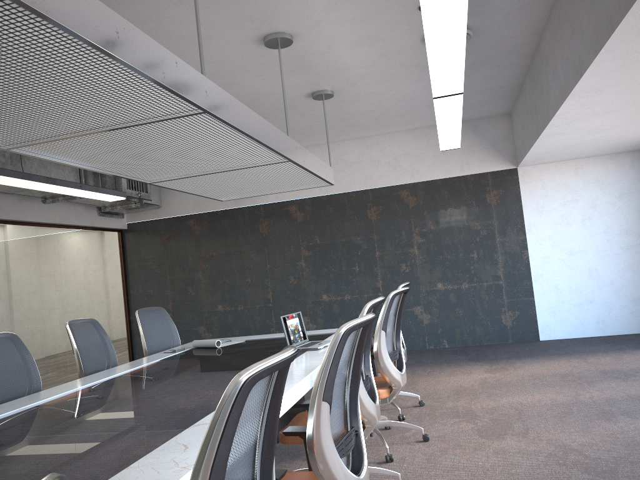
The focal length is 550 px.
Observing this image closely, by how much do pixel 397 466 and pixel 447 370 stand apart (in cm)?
312

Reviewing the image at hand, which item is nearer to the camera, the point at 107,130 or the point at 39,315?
the point at 107,130

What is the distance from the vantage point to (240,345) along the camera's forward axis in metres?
5.09

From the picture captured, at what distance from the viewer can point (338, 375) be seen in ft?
7.46

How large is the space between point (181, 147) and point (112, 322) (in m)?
6.15

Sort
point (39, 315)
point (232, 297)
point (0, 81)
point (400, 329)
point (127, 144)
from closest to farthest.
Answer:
point (0, 81) < point (127, 144) < point (400, 329) < point (39, 315) < point (232, 297)

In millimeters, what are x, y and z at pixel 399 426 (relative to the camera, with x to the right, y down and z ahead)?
(599, 1403, 4168)

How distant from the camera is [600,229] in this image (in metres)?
7.87

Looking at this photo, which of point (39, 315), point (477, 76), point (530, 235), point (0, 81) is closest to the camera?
point (0, 81)

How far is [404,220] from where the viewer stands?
8530 mm

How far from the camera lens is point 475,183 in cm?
829

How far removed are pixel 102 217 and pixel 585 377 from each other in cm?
730

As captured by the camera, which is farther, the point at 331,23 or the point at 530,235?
the point at 530,235

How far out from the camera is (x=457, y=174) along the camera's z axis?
27.4 ft

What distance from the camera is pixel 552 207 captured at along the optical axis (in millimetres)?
8027

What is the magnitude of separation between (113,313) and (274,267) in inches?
110

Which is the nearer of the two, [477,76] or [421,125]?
[477,76]

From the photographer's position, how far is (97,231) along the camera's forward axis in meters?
9.03

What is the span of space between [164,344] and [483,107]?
5.24 metres

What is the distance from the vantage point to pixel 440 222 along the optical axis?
27.6 ft

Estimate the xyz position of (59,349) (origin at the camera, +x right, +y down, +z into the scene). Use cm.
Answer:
(-370, 155, 786)

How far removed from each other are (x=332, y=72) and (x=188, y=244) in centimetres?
474

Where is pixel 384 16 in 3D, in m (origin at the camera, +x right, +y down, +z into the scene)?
(0.52, -1.82, 4.51)
